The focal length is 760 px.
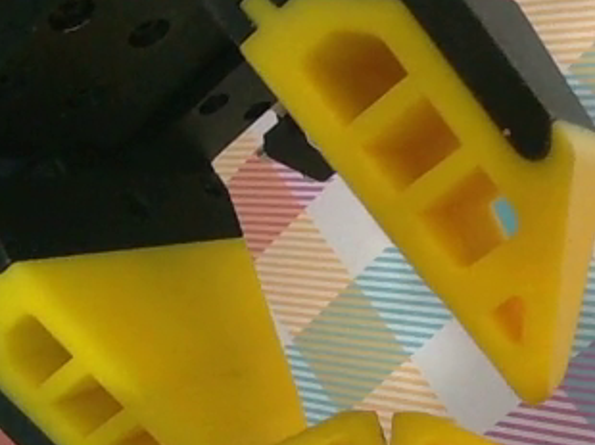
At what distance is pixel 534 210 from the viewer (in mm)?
87

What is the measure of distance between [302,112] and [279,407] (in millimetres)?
67

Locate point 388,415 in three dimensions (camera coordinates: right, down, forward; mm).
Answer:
(80, 166, 657)

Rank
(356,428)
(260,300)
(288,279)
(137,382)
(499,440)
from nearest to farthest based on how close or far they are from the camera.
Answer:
(356,428), (137,382), (260,300), (499,440), (288,279)

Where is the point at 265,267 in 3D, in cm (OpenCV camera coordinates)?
(-2.9, 4.3, 74.7)

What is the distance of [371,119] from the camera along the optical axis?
0.09 metres

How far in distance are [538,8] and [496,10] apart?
1.886 ft

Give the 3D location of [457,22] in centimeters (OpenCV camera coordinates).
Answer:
(1.8, -2.3, 8.3)

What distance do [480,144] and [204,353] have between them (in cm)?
6.9

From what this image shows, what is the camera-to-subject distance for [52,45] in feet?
0.36

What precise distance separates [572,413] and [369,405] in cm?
17.8

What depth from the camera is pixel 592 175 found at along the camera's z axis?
0.289ft

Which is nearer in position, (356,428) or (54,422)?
(356,428)

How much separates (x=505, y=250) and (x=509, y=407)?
0.55 meters

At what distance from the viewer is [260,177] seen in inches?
30.07

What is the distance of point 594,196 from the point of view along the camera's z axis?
90mm

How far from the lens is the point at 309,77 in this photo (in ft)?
0.30

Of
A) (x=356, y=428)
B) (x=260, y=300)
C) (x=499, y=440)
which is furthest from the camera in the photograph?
(x=499, y=440)

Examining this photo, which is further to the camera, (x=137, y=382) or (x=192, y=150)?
(x=192, y=150)

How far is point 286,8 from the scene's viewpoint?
8.9 centimetres

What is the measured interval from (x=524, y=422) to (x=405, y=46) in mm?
561

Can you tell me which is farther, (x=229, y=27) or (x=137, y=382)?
(x=137, y=382)

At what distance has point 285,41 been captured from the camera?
0.09 m
